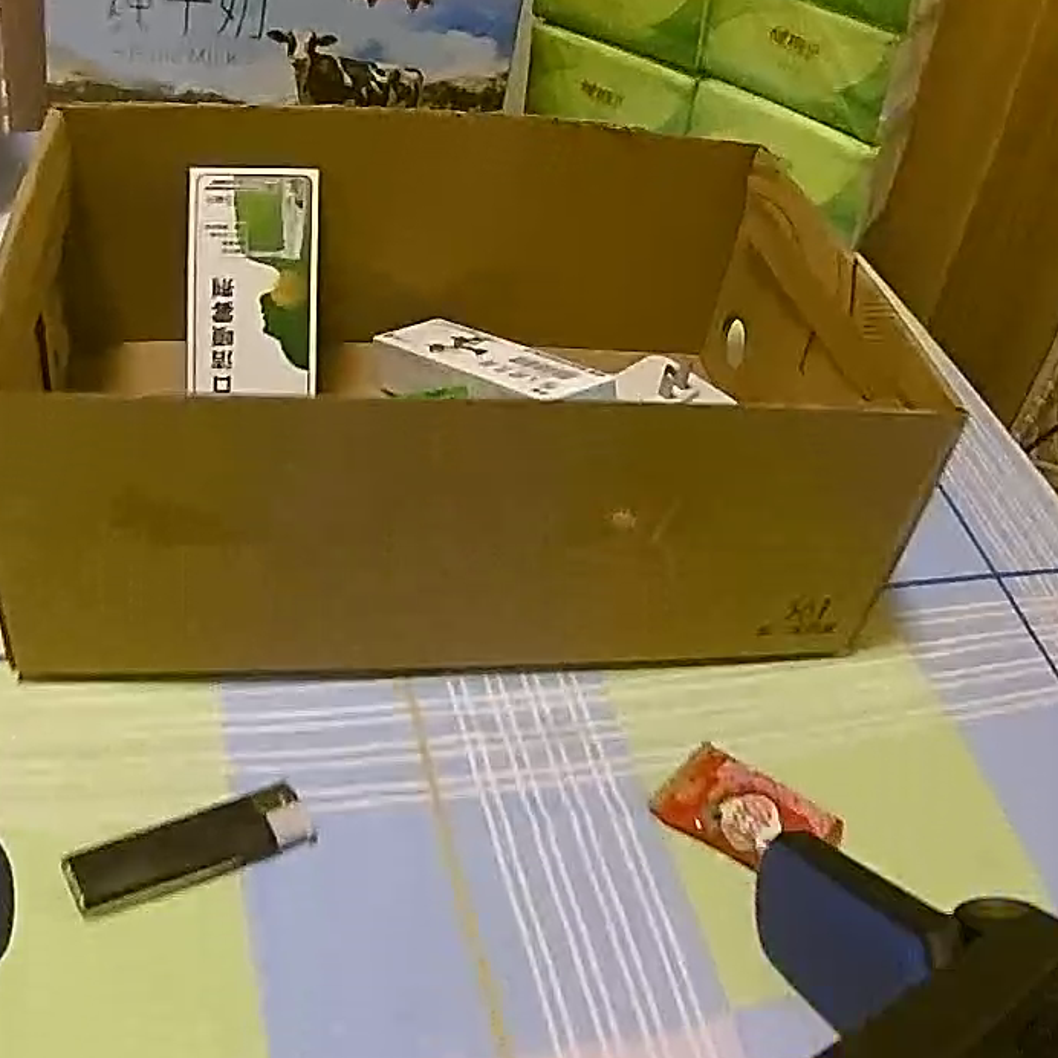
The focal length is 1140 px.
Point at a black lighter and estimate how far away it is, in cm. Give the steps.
Location: (185, 844)
Opposite edges: (72, 892), (306, 806)
Size in pixels = √((306 - 72)² + (892 - 806)²) = 249 px
Physical size ≈ 8.0 cm
Distance from the camera = focal length · physical size / size in pixels = 1140 · 8.0 / 249 = 36.6 cm
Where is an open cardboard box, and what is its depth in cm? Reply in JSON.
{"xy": [448, 538], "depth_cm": 36.7}
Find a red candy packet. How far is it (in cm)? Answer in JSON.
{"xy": [742, 801], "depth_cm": 37.5}
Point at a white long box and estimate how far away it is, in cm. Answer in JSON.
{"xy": [493, 363], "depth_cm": 47.0}
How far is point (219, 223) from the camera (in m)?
0.458
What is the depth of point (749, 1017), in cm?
33.0
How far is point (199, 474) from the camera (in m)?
0.335
